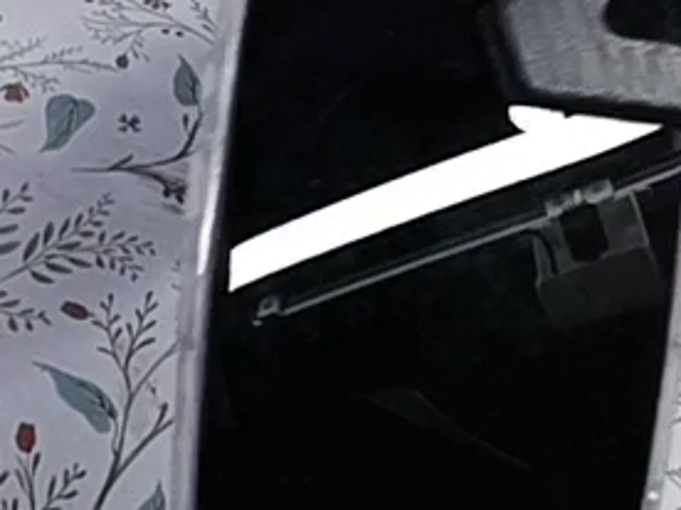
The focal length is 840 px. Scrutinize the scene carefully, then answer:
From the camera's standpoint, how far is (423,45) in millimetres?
112

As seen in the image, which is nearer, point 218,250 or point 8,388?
point 218,250

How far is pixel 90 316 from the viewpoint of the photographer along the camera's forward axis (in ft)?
0.90

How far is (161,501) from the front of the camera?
245mm

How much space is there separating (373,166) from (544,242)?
0.087 feet

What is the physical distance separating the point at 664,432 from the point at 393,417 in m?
0.04

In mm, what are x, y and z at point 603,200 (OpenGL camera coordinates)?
(38, 8, -117)

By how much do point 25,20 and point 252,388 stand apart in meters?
0.29

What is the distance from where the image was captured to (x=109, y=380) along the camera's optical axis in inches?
10.35

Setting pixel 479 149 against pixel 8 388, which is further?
pixel 8 388

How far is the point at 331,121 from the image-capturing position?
110 millimetres

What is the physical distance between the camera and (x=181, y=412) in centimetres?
10.8

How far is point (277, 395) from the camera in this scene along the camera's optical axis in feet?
0.36

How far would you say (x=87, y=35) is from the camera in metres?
0.35

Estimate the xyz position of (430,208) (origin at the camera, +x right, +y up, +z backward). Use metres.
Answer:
(0.012, 0.006, -0.114)

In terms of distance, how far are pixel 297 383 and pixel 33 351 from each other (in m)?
0.17

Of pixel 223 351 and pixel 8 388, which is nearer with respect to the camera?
pixel 223 351

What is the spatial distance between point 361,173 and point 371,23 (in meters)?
0.02

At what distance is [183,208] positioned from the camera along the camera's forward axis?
1.041ft

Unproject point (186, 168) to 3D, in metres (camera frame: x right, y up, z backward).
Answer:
(-0.061, 0.034, -0.330)

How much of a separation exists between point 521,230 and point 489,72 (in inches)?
0.89
